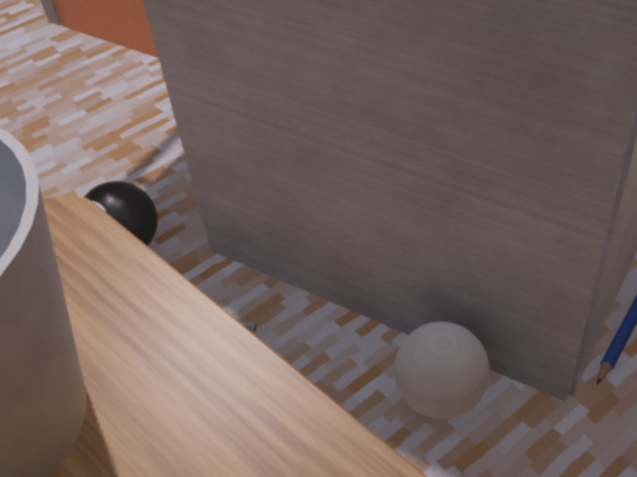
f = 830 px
In the depth comparison of the ball near (441, 370) and the spot at (170, 144), the closer one is the ball near (441, 370).
The image puts the pencil near (629, 320) at a depth of six hundred twenty-six millimetres.
From the look of it, the spot at (387, 337) is six hundred forty-eight millimetres from the camera.
The additional distance from the camera to the spot at (519, 265), beyond the spot at (127, 245), is one hundred ninety-five millimetres.
The spot at (523, 247) is at a depth of five hundred eight millimetres.
Of the pair the spot at (189, 58) and the spot at (598, 20), the one farther out is the spot at (189, 58).
The pencil near (629, 320) and the ball near (441, 370) sit about one hundred seventy-four millimetres from each other.
The direct distance between the spot at (523, 247) and the spot at (170, 144) works out to four hundred twenty-nine millimetres.
